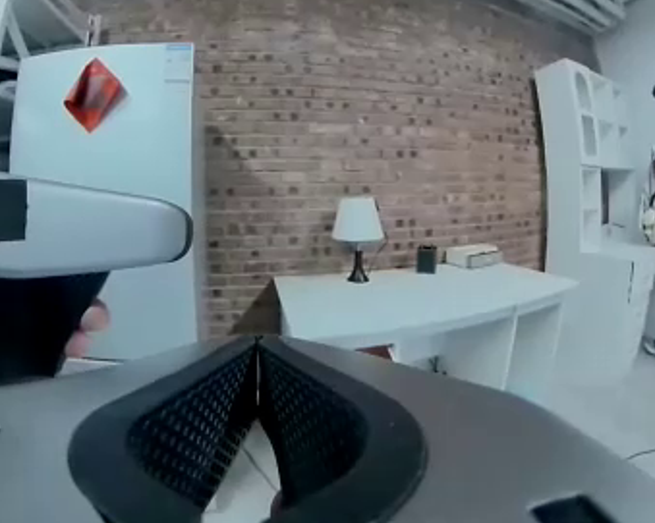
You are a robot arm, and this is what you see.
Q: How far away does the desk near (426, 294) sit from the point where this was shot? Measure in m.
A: Estimated at 1.141 m.
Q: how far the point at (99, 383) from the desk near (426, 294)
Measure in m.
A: Best guess: 1.165 m.
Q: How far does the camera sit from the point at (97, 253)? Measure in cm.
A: The point at (97, 253) sits about 6.9 cm away.
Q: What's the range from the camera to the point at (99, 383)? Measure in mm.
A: The camera is 62 mm from the point at (99, 383).
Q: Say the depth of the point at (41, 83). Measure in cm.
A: Its depth is about 43.0 cm.
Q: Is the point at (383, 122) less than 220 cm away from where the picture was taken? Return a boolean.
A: True
